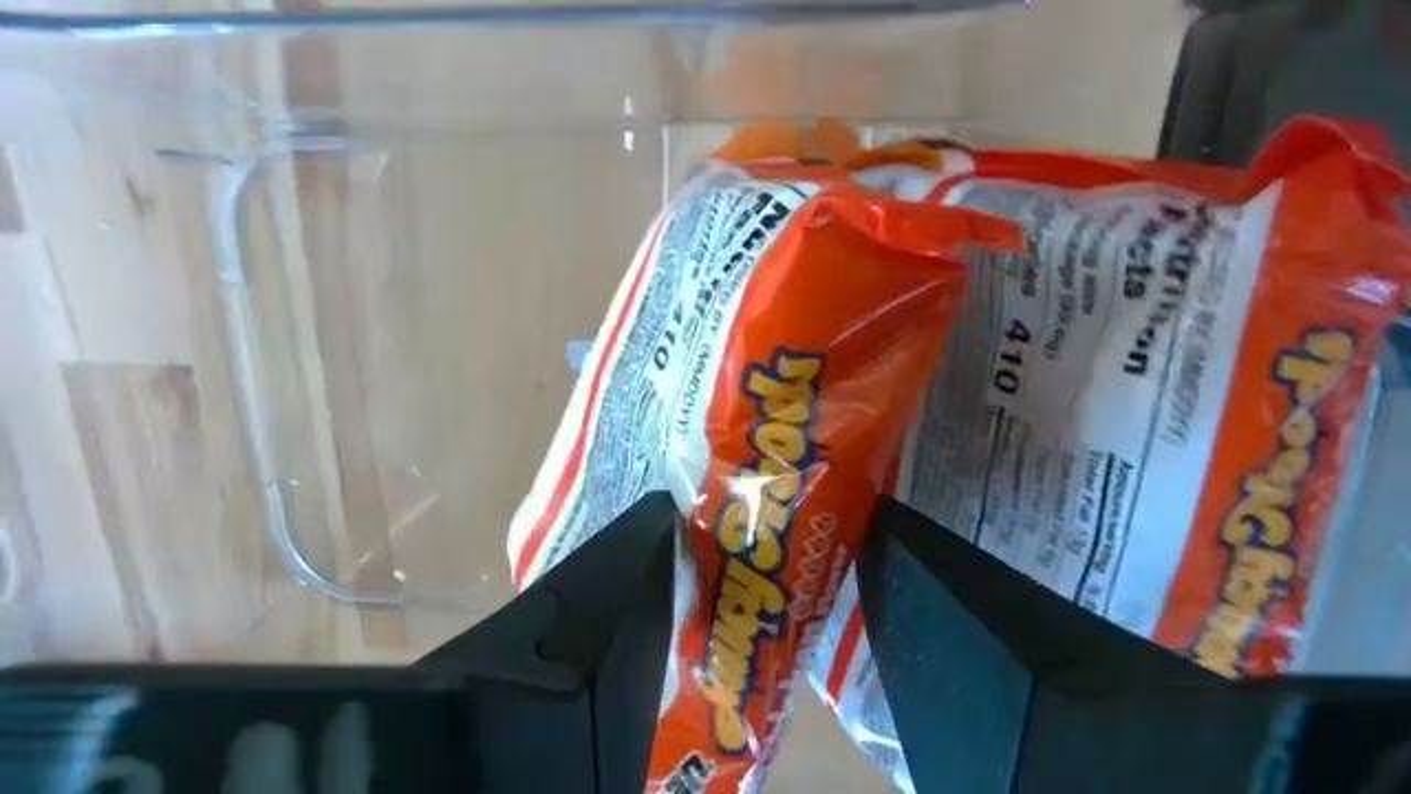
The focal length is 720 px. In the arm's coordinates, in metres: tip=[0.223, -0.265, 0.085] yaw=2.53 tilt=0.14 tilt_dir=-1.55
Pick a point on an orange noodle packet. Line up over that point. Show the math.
Orange noodle packet: pixel (759, 477)
Where the gripper would land: (776, 527)
Error right in the image ≈ -0.003 m
Error up in the image ≈ 0.014 m
Image right, in the arm's axes = (cos(yaw), sin(yaw)) = (cos(2.53), sin(2.53)) = (-0.819, 0.574)
Image up, in the arm's axes = (-sin(yaw), cos(yaw)) = (-0.574, -0.819)
Move = error right * image right + error up * image up = -0.003 * (-0.819, 0.574) + 0.014 * (-0.574, -0.819) = (-0.006, -0.013) m
Target = tip + move = (0.223, -0.265) + (-0.006, -0.013) = (0.217, -0.278) m
Distance to move = sqrt((-0.006)^2 + (-0.013)^2) = 0.014 m
Lined up before the move (within 0.02 m)? 0.014 < 0.02, so yes
